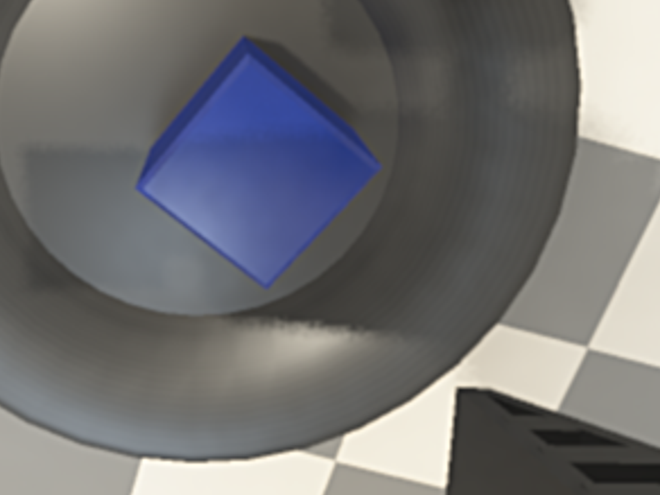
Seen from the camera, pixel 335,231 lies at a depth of 19.6 centimetres.
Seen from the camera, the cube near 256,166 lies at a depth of 14.8 centimetres.
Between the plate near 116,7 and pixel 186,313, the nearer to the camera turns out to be the plate near 116,7.
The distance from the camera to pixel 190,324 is 20.0 centimetres.
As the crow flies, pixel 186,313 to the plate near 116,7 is 8.4 centimetres.
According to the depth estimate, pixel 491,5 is 17.0 centimetres from the camera.
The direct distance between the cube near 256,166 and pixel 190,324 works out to 6.8 centimetres.
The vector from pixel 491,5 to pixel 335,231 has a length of 6.7 centimetres.
